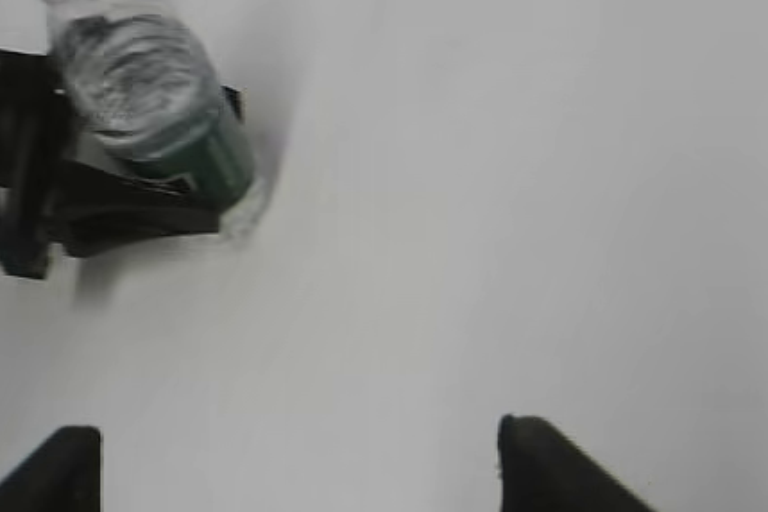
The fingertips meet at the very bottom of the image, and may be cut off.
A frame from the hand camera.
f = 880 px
What planar nudge makes the fingers point straight at the bottle near 153,92? Answer: Left 53 mm, up 8 mm.
Along the approach axis only, how far from the fingertips to the bottle near 153,92? Answer: 252 mm.
